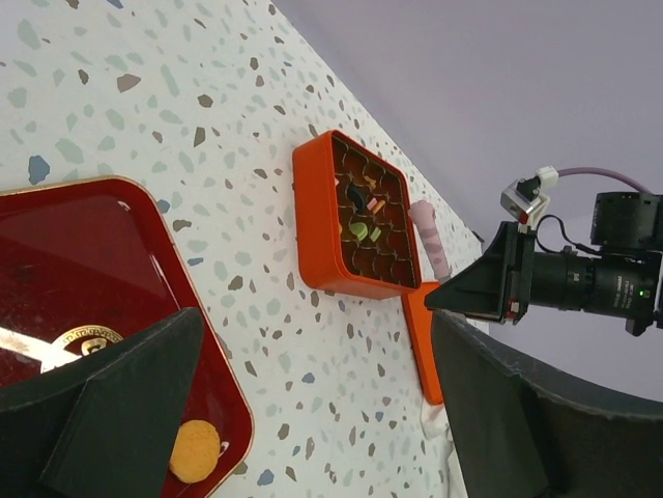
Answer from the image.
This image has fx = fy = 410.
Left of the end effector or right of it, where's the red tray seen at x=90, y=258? Left
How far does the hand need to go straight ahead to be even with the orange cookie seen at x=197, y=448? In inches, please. Roughly 0.4 in
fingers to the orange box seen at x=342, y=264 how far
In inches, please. Roughly 10.9 in
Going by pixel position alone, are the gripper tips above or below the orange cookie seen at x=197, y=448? Above
